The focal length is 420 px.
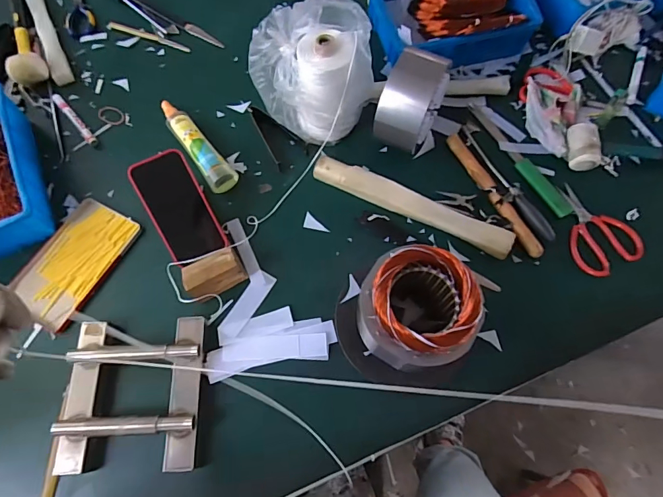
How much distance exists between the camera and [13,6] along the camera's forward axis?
33.11 inches

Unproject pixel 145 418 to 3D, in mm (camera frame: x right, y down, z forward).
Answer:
(-239, 218, 536)

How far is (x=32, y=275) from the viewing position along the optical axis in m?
0.64

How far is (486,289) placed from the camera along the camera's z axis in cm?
64.0

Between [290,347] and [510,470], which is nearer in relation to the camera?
[290,347]

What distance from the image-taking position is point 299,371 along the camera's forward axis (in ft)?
1.94

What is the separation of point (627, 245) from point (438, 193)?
0.967 ft

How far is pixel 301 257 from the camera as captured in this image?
661 millimetres

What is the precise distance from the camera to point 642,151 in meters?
0.69

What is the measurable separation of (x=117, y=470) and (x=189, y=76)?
0.67 meters

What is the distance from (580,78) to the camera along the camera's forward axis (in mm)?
765

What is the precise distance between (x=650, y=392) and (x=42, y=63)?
1.70 meters

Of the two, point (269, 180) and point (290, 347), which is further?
point (269, 180)

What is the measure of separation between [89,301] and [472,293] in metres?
0.55

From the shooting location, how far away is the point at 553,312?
0.63 meters

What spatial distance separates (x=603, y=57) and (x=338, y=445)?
81.9 cm

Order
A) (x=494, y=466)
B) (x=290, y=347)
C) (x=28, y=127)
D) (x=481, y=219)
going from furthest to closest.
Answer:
1. (x=494, y=466)
2. (x=28, y=127)
3. (x=481, y=219)
4. (x=290, y=347)

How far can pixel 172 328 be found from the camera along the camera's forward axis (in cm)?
59.5

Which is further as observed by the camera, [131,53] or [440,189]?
[131,53]

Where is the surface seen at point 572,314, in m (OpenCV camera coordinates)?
(0.364, 0.099, 0.630)

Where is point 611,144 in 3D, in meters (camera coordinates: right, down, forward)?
(0.469, -0.174, 0.699)

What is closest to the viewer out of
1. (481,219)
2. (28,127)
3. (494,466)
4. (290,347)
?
(290,347)

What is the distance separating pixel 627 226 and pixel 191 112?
0.75 metres
